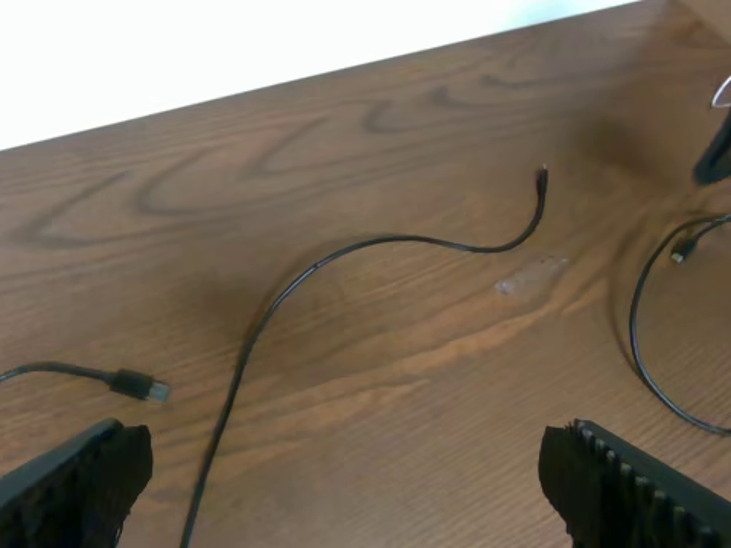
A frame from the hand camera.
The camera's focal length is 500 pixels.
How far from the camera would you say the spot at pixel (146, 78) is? 44.9 cm
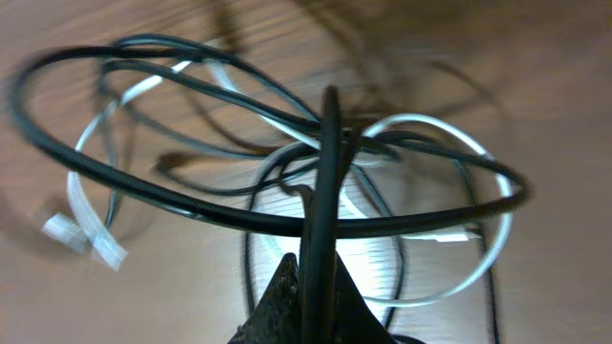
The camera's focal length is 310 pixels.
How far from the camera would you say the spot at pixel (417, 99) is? 17.6 cm
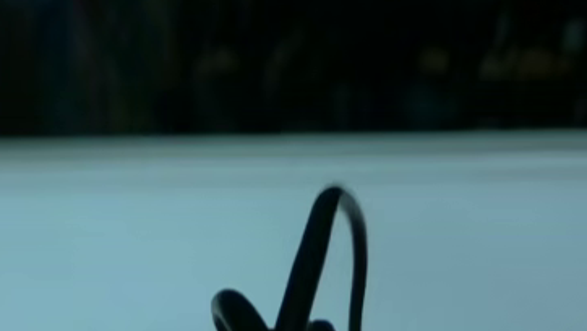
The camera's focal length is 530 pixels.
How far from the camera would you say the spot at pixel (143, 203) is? 49.1 cm
